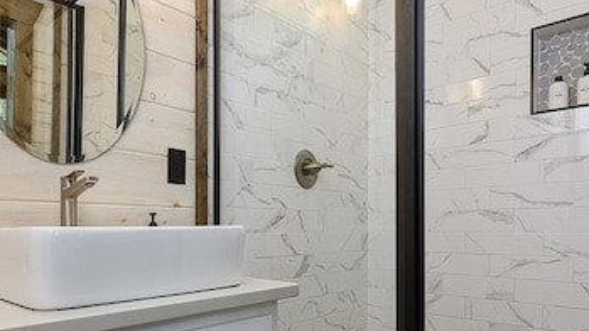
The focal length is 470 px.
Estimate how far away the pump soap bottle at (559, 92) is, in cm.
194.3
